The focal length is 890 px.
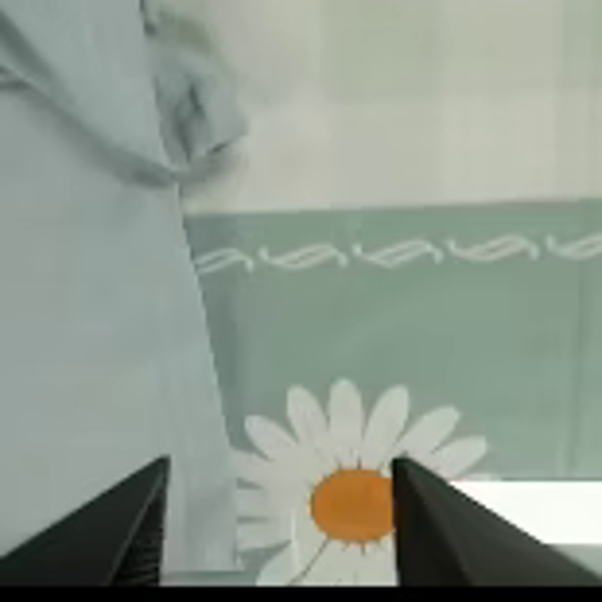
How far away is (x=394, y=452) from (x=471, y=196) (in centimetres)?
11.0

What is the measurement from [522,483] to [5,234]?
0.231 m

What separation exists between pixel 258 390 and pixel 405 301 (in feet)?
0.228

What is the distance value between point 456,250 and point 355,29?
0.089 m

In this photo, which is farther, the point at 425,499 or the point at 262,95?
the point at 262,95

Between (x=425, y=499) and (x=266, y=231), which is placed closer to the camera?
(x=425, y=499)

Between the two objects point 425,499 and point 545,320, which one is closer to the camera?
point 425,499

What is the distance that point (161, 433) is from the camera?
1.208ft

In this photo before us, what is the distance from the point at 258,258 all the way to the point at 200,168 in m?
0.040

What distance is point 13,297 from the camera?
349 mm

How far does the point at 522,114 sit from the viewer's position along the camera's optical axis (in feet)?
1.050

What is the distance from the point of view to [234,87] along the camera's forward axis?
0.318m

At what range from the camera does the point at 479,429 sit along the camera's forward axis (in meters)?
0.363

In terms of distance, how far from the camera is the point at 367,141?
0.324 metres

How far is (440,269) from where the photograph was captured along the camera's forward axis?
1.117ft

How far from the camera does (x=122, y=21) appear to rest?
0.310 metres

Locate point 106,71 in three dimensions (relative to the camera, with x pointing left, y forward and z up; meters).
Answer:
(0.069, 0.317, 0.082)

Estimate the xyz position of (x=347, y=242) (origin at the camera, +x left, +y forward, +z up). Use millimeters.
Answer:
(-18, 338, 22)

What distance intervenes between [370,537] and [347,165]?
0.162 meters

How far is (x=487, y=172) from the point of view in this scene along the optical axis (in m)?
0.328

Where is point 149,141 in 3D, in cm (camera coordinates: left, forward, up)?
(5.6, 32.6, 5.8)
